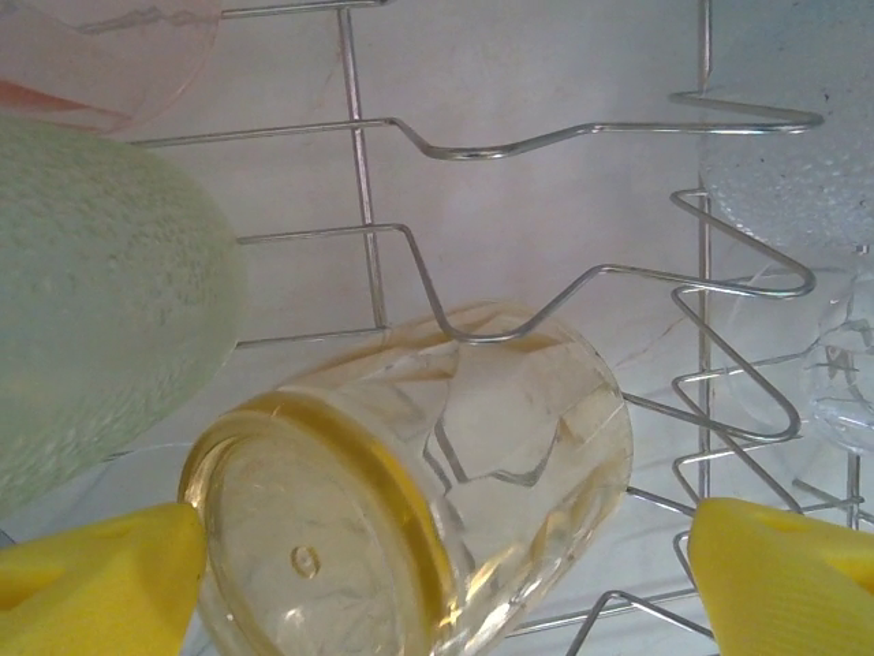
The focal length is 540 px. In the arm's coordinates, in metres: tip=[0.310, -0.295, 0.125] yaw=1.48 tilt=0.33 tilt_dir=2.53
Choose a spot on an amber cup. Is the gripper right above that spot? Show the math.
Amber cup: at (410, 506)
Spot straight below the gripper: (446, 527)
Error right in the image ≈ -0.008 m
Error up in the image ≈ 0.011 m
Image right, in the arm's axes = (cos(yaw), sin(yaw)) = (cos(1.48), sin(1.48)) = (0.091, 0.996)
Image up, in the arm's axes = (-sin(yaw), cos(yaw)) = (-0.996, 0.091)
Move = error right × image right + error up × image up = -0.008 × (0.091, 0.996) + 0.011 × (-0.996, 0.091) = (-0.012, -0.007) m
Goal = tip + move = (0.310, -0.295) + (-0.012, -0.007) = (0.298, -0.302) m
Length of the move = √((-0.012)² + (-0.007)²) = 0.014 m
Lined up (within 0.02 m)? 0.014 < 0.02, so yes
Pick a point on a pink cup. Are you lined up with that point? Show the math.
Pink cup: at (109, 55)
Spot straight below the gripper: (446, 527)
Error right in the image ≈ -0.084 m
Error up in the image ≈ 0.107 m
Image right, in the arm's axes = (cos(yaw), sin(yaw)) = (cos(1.48), sin(1.48)) = (0.091, 0.996)
Image up, in the arm's axes = (-sin(yaw), cos(yaw)) = (-0.996, 0.091)
Move = error right × image right + error up × image up = -0.084 × (0.091, 0.996) + 0.107 × (-0.996, 0.091) = (-0.114, -0.074) m
Goal = tip + move = (0.310, -0.295) + (-0.114, -0.074) = (0.196, -0.369) m
Length of the move = √((-0.114)² + (-0.074)²) = 0.136 m
Lined up (within 0.02 m)? 0.136 ≥ 0.02, so no
